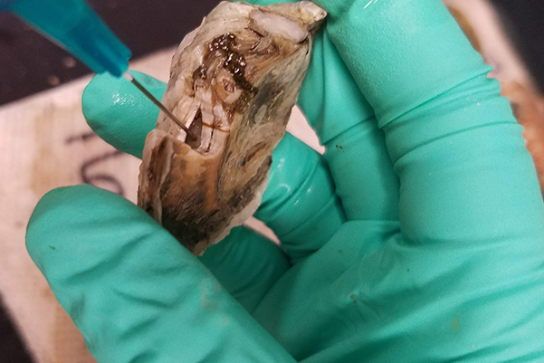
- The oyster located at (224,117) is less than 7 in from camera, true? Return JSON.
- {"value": true}
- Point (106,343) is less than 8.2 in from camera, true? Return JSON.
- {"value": true}
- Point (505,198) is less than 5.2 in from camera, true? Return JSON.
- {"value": true}
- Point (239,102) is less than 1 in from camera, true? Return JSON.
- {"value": false}
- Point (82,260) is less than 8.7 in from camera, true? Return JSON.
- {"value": true}
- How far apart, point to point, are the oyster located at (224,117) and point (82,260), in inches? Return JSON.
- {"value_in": 1.3}
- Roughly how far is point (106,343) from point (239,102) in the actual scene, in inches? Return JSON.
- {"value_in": 1.8}
